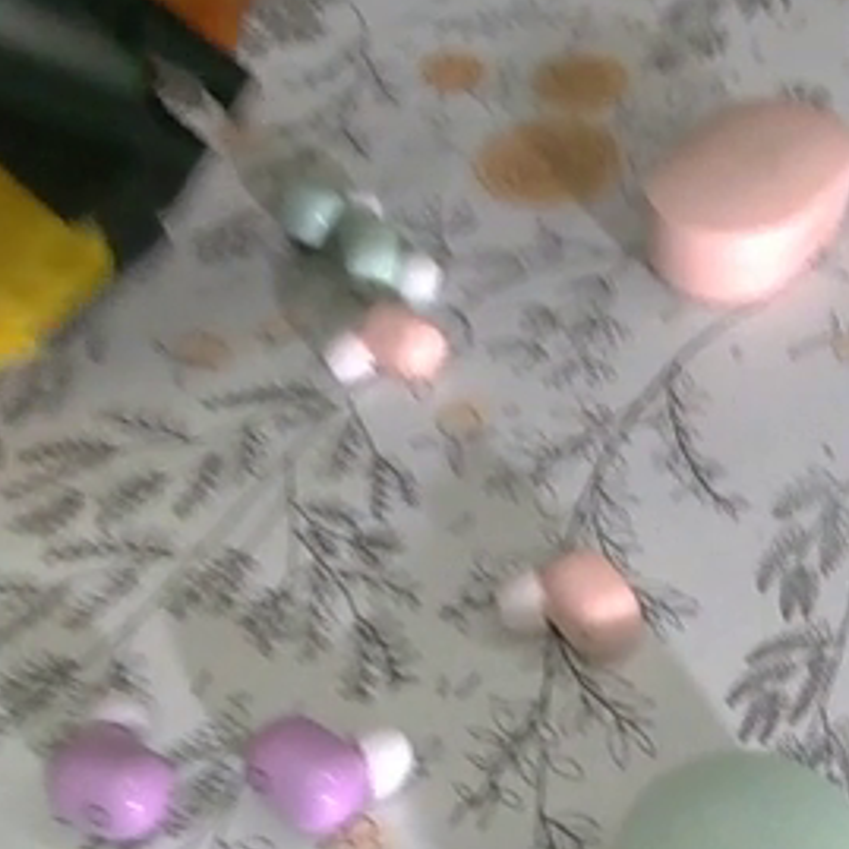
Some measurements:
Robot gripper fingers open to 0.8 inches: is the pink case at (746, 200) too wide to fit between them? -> Yep.
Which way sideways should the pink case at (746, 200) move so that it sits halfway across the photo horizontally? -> Left.
